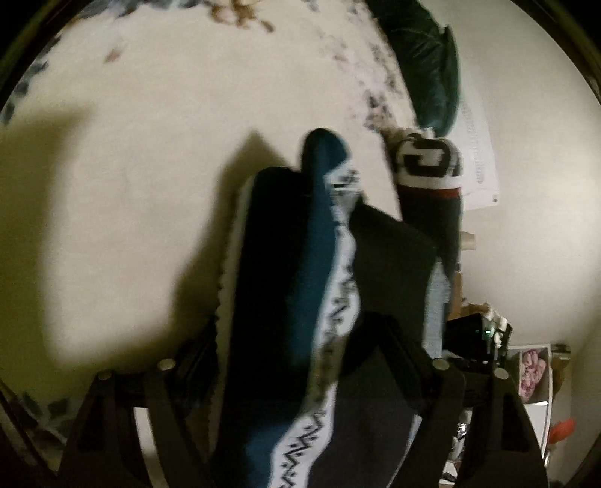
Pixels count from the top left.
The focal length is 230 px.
From where this photo was taken, how far away is the cream floral blanket seen at (150,169)?
Answer: 6.6 centimetres.
the camera and the spot at pixel (490,173) more than 200 centimetres apart?
Answer: Nope.
From where the camera stands, is the spot at pixel (304,131) or the spot at pixel (490,193) closer?
Answer: The spot at pixel (304,131).
Who's farther from the camera here, the spot at pixel (425,362) or the spot at pixel (423,183)?
Answer: The spot at pixel (423,183).
Is the spot at pixel (433,151) or is the spot at pixel (490,295) the farther one from the camera?
Answer: The spot at pixel (490,295).
